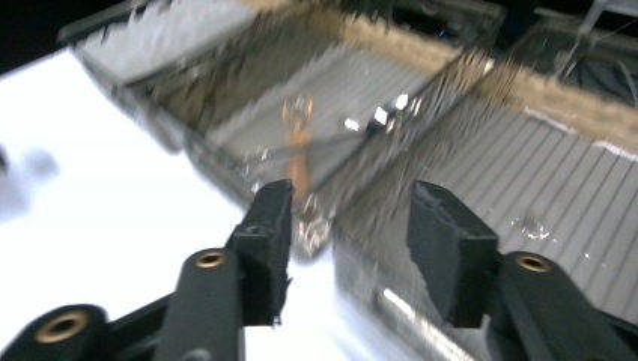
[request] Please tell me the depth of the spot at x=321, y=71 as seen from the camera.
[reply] 36.9 centimeters
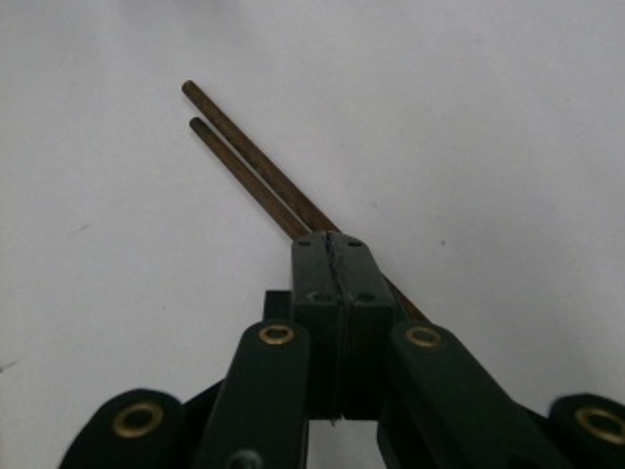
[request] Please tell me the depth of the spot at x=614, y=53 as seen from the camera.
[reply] 14.1 centimeters
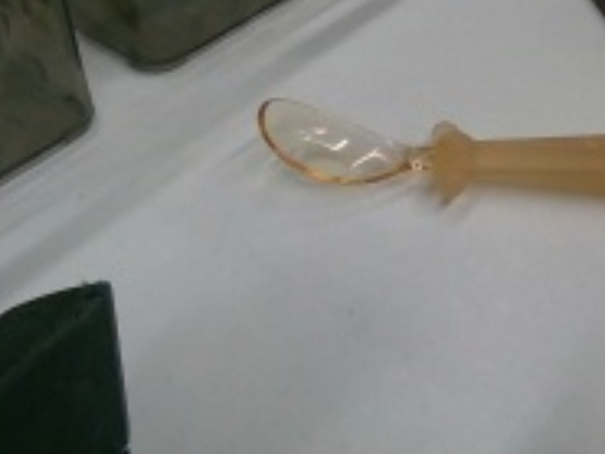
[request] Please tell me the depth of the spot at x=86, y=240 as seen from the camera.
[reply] 19.1 centimeters
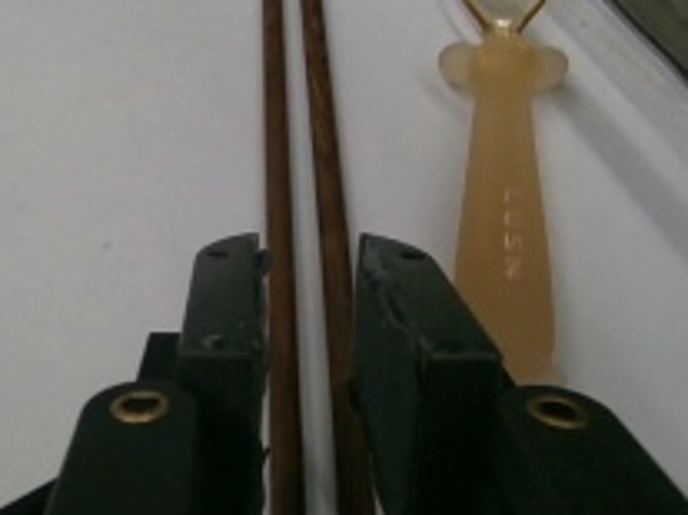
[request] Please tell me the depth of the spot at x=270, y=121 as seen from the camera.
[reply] 16.5 centimeters
